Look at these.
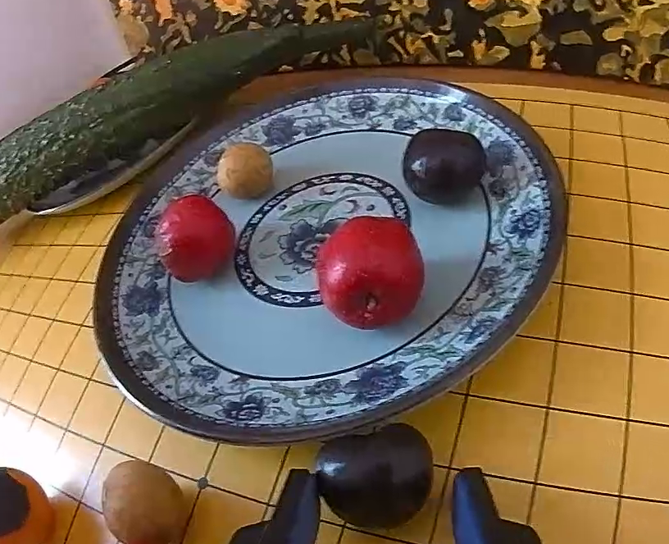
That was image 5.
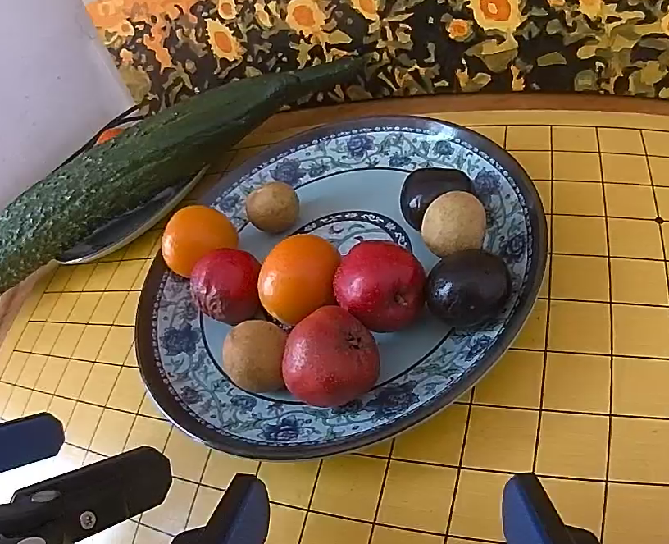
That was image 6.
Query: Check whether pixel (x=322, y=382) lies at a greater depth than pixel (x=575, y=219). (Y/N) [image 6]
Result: N
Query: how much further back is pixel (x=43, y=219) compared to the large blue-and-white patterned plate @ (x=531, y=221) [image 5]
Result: 12.8 cm
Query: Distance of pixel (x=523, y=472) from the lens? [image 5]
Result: 11.7 cm
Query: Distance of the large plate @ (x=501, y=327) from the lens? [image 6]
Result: 15.5 cm
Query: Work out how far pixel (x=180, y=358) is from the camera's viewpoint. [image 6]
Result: 20.3 cm
